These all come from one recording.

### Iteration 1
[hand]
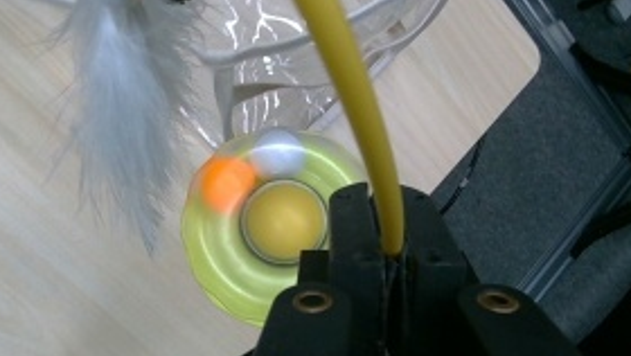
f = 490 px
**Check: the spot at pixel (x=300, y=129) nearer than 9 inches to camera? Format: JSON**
{"estimate": false}


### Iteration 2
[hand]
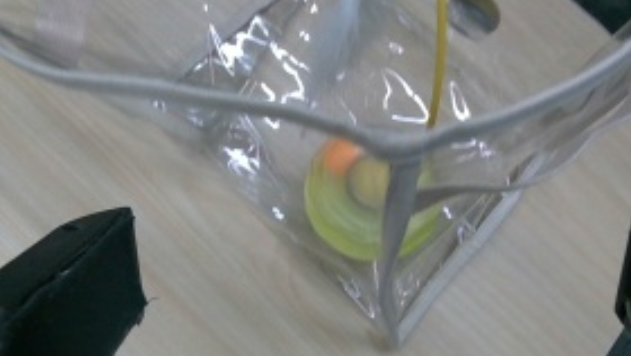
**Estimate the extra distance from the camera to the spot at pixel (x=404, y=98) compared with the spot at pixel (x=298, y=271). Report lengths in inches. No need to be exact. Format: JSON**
{"estimate_in": 2}

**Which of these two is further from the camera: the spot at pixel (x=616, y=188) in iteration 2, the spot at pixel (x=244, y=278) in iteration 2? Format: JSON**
{"estimate": "spot at pixel (x=616, y=188) in iteration 2"}

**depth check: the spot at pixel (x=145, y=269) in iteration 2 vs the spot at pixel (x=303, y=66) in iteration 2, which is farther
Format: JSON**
{"estimate": "spot at pixel (x=303, y=66) in iteration 2"}

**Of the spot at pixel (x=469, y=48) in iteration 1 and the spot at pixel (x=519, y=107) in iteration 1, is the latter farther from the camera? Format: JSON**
{"estimate": true}

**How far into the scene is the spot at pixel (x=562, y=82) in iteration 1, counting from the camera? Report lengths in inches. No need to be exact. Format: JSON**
{"estimate_in": 52}

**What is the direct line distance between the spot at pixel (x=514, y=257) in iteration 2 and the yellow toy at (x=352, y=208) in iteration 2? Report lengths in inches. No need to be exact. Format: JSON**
{"estimate_in": 5}

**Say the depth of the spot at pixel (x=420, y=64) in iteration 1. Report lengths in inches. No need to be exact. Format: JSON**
{"estimate_in": 19}

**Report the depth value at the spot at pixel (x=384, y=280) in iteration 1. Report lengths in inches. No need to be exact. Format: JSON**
{"estimate_in": 3}

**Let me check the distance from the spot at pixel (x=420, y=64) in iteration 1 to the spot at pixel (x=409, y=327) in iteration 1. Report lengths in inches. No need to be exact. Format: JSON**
{"estimate_in": 18}

